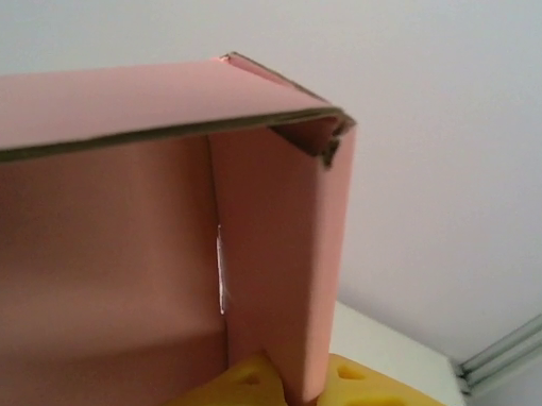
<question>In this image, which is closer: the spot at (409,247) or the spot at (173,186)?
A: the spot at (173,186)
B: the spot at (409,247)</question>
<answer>A</answer>
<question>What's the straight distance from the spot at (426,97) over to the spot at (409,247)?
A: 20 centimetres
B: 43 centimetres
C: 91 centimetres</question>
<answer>A</answer>
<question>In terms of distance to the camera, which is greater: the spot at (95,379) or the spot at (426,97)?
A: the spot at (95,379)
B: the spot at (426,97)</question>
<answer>B</answer>
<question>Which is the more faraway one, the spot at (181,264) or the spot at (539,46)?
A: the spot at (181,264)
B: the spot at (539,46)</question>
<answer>B</answer>
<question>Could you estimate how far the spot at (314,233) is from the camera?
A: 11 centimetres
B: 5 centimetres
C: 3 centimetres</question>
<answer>B</answer>
